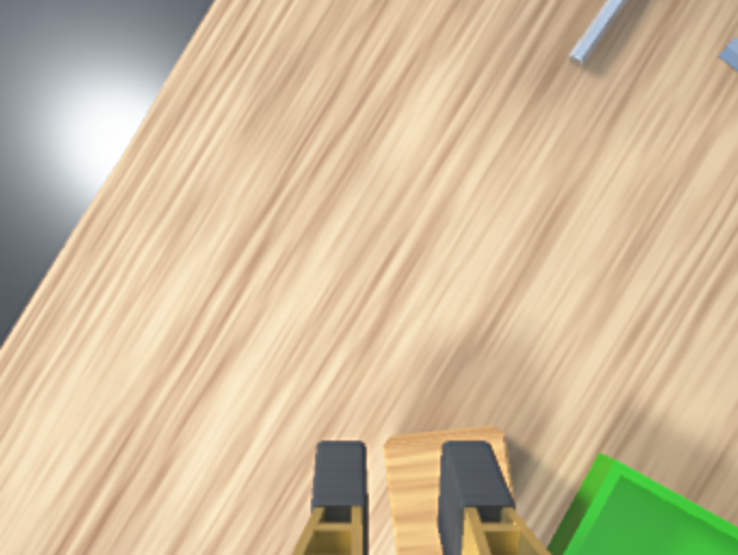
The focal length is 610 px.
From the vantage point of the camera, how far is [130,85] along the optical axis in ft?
3.36

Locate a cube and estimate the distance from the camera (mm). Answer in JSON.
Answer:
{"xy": [419, 489], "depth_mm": 200}

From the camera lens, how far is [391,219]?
0.26 metres

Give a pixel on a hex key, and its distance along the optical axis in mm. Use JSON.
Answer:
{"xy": [611, 5], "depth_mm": 258}

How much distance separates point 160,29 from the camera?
103.6cm

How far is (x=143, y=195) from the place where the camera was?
10.65 inches

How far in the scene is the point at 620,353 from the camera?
241 millimetres

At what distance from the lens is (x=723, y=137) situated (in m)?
0.25
